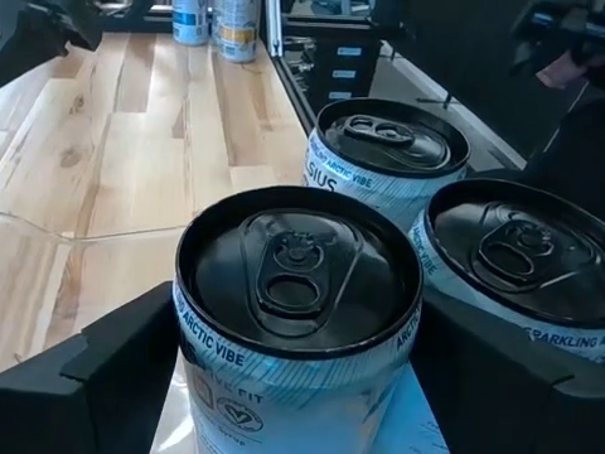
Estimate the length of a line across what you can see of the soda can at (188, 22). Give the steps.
Physical size ~ 5.5 cm
Opposite edges: (173, 22), (207, 22)
Apparent size = 207 - 173 = 34 px
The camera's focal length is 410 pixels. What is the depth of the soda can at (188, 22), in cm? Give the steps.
Depth = focal length * physical size / apparent size = 410 * 5.5 / 34 = 66.3 cm
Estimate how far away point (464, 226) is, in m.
0.117
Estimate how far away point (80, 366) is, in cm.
6.2
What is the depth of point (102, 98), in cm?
51.0
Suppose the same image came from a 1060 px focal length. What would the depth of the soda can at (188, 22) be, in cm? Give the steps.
Depth = focal length * physical size / apparent size = 1060 * 5.5 / 34 = 171.5 cm
